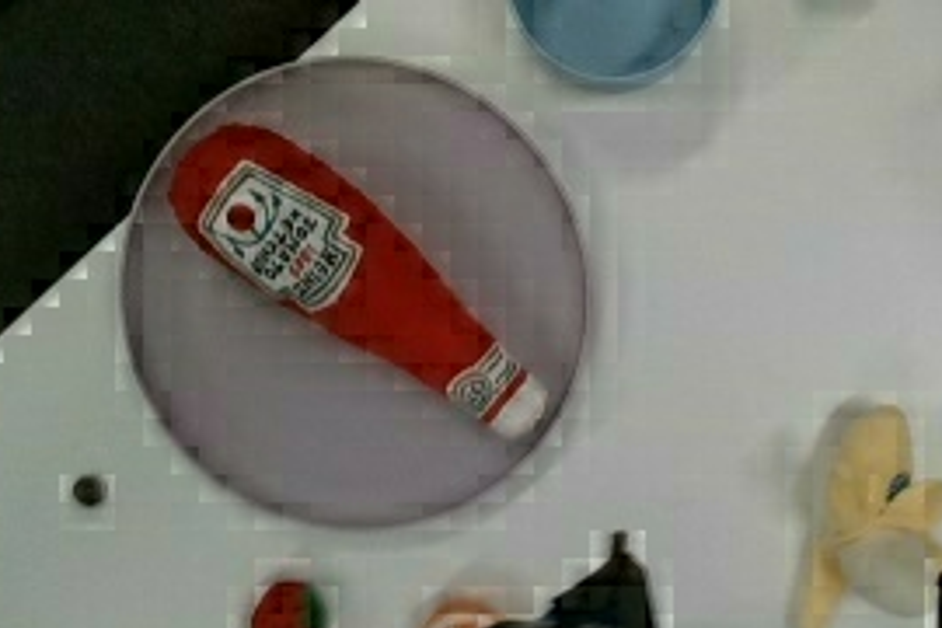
In the actual world, the soft red ketchup bottle near (x=361, y=270) is how far from the small red strawberry near (x=287, y=619), in m? A rough figure will do. 0.19 meters
Width of the round grey plate greater than 0.1 meters? (yes/no) yes
What's the depth to the banana, in m? A rough figure will do. 0.59 meters
The desk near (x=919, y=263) is how far from the round grey plate near (x=221, y=420), in m? A rough figure will do. 0.39 meters
